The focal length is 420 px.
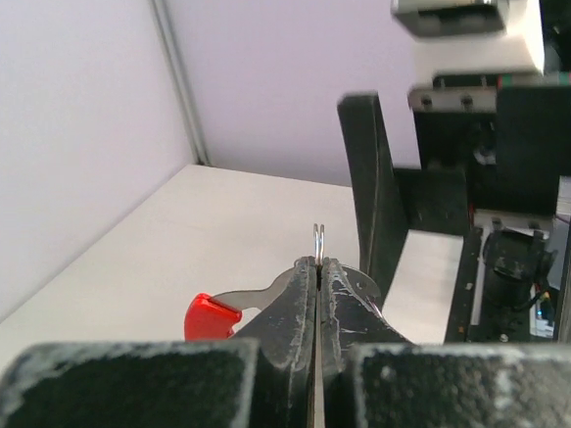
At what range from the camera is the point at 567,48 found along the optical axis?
0.774 feet

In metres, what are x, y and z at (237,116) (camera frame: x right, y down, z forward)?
(-0.114, -0.239, 1.042)

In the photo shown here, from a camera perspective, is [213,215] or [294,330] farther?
[213,215]

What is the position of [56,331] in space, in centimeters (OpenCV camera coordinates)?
(-37.2, 19.2, 71.8)

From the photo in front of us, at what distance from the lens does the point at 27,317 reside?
0.752 meters

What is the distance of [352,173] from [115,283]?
0.679 metres

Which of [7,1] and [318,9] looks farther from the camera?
[318,9]

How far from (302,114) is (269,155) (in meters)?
0.156

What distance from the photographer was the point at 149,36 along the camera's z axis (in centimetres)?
94.3

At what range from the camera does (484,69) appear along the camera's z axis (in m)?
0.188

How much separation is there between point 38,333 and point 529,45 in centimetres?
79.1

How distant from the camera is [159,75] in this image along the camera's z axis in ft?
3.250

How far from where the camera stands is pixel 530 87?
0.171m

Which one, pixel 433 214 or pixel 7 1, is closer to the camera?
pixel 433 214

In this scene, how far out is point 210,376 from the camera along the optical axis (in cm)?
3.3

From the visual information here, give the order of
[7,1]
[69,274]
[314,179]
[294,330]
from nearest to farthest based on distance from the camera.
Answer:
[294,330], [7,1], [69,274], [314,179]

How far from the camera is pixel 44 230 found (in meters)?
0.800

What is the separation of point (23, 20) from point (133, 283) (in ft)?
1.521

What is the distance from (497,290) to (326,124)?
1.698 feet

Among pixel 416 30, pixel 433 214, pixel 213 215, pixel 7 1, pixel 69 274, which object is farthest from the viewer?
pixel 213 215

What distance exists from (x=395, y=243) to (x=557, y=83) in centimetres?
11.5

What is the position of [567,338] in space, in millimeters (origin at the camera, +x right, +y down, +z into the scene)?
(118, 52, 165)

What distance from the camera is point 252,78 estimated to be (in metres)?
0.963
